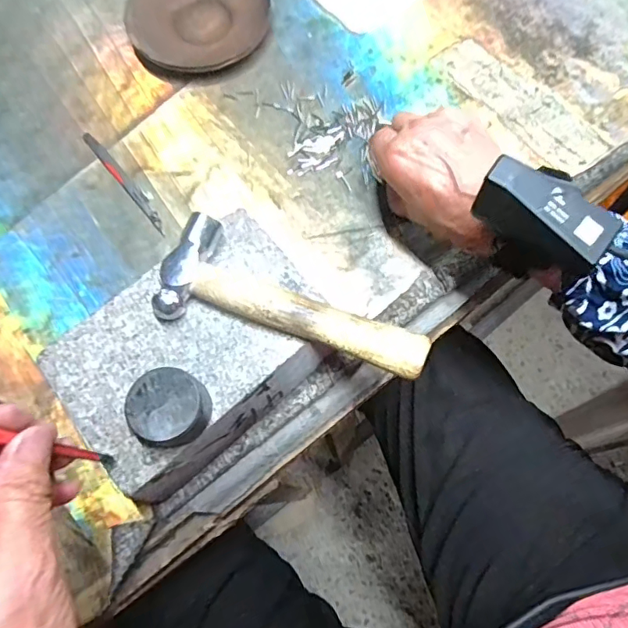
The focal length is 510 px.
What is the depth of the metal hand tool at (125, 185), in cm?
37.9
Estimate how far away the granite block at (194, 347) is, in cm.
31.0
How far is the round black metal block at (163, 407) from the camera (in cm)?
26.1
